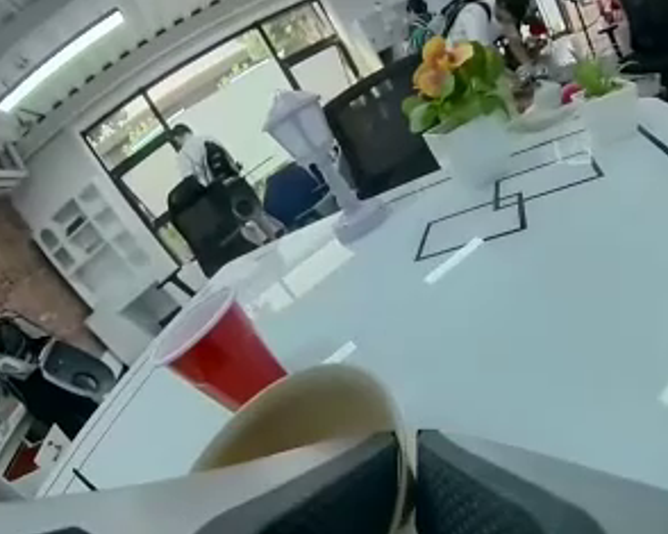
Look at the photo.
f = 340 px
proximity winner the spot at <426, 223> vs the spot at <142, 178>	The spot at <426, 223>
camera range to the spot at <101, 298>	362 centimetres
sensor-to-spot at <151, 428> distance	33 centimetres
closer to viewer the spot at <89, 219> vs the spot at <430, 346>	The spot at <430, 346>
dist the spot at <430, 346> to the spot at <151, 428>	31 centimetres
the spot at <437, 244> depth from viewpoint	28 centimetres
